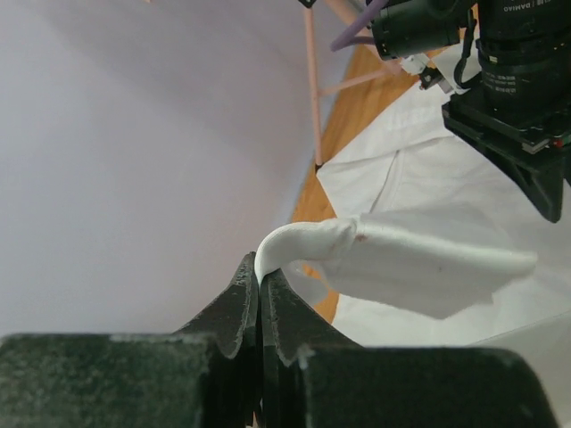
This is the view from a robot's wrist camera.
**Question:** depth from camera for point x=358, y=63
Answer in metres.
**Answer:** 0.820 m

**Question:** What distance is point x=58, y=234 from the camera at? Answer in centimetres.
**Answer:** 59.3 cm

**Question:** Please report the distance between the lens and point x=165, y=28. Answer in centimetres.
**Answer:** 65.4 cm

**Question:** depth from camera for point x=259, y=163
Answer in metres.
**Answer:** 0.771 m

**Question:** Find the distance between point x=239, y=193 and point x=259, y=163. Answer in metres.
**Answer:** 0.074 m

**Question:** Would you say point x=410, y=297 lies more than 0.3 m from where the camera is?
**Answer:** no

